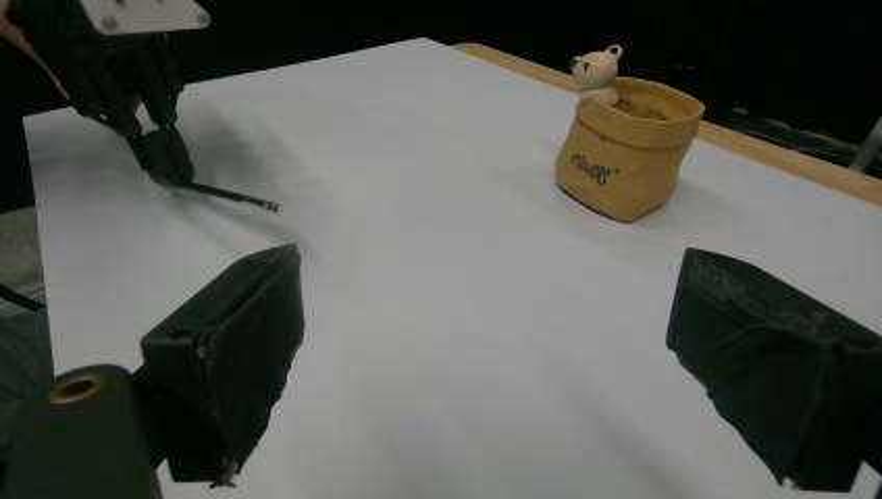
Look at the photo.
Input: What's the distance to the small pale teddy bear at pixel column 595, row 71 from the camera position (centimeters)?
Output: 28.5 cm
Input: Measured side to side, is the pouch at pixel column 623, row 150 larger than 17 cm? (Y/N)
Output: N
Input: what's the real distance the small pale teddy bear at pixel column 595, row 71 to the pouch at pixel column 623, row 150
In centimeters, please.
Output: 5.3 cm
